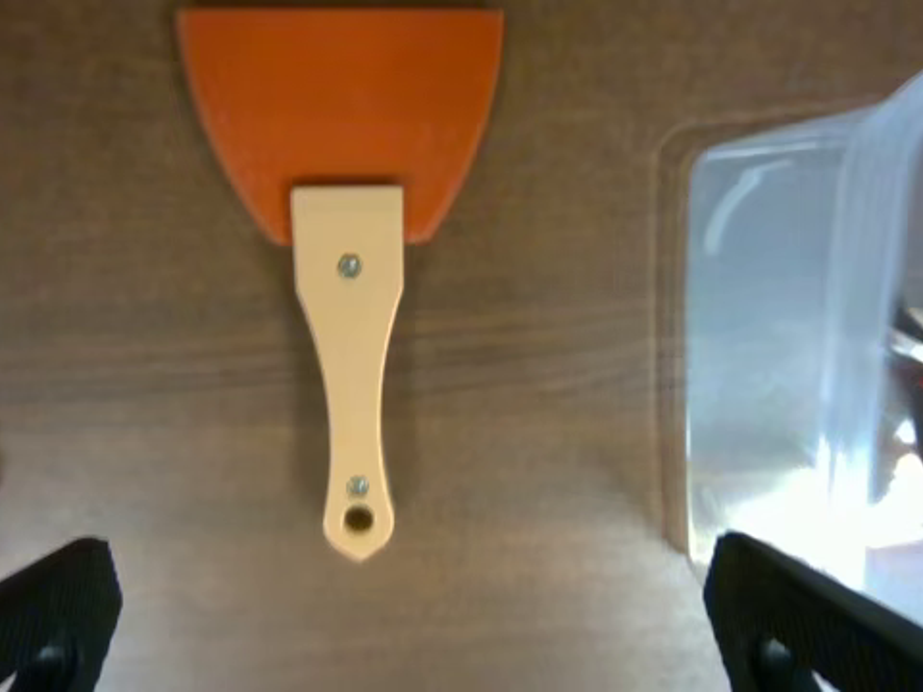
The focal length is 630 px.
If the camera panned left, would the container @ (852, 222)'s distance from the centre of the view grow? Yes.
After a pan to centre the container @ (852, 222) that stops halfway, on which side of centre does the container @ (852, 222) remain, right or left? Right.
